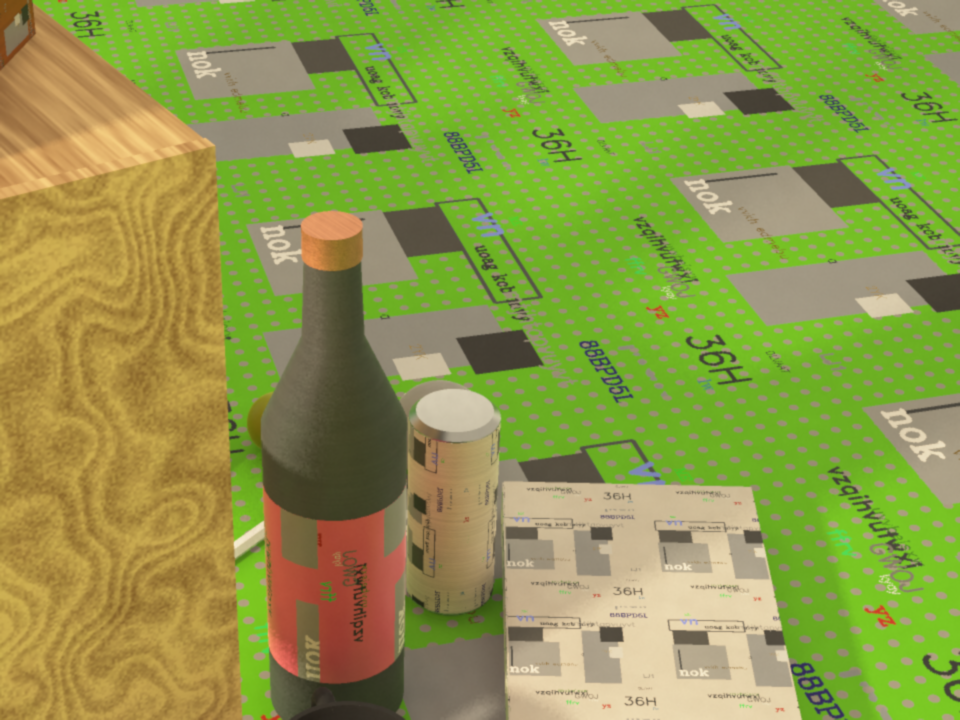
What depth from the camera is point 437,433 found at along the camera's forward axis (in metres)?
1.067

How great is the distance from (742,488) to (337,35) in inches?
33.84

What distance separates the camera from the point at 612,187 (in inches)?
64.18

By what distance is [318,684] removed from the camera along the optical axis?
102.5 centimetres

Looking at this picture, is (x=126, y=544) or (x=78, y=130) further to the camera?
(x=126, y=544)

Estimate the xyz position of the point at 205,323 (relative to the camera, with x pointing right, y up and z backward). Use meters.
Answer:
(-0.118, 0.016, -0.811)

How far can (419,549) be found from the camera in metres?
1.115

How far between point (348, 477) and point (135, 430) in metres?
0.162

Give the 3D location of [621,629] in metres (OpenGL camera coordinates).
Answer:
(0.082, -0.156, -1.089)

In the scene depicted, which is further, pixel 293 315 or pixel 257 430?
pixel 293 315

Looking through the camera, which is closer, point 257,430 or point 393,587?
point 393,587

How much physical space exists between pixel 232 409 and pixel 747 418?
362 mm

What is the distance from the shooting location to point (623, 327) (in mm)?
1431

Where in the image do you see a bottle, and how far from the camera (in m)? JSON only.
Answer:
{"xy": [334, 494], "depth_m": 0.956}

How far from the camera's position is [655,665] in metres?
1.063

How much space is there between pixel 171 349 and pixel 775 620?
0.451 m

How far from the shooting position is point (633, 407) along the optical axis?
1.337 meters

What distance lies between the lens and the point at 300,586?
39.08 inches
